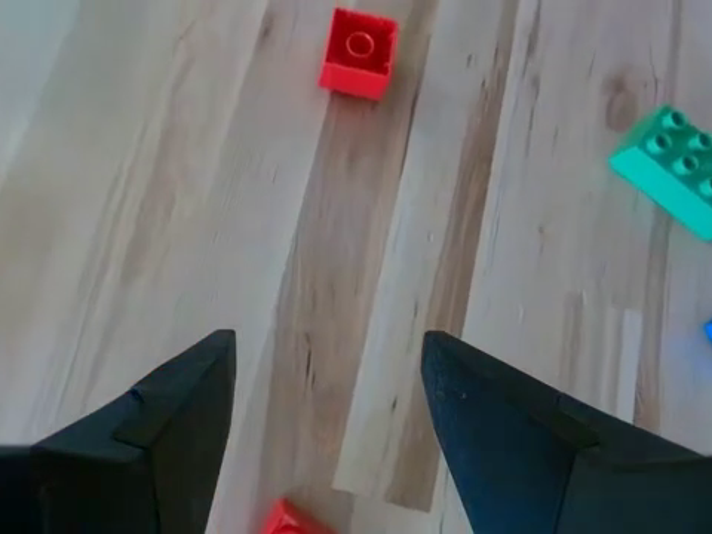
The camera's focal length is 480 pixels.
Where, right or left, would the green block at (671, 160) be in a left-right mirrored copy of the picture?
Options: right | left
left
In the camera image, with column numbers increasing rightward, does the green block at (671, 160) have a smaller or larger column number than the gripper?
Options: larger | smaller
larger
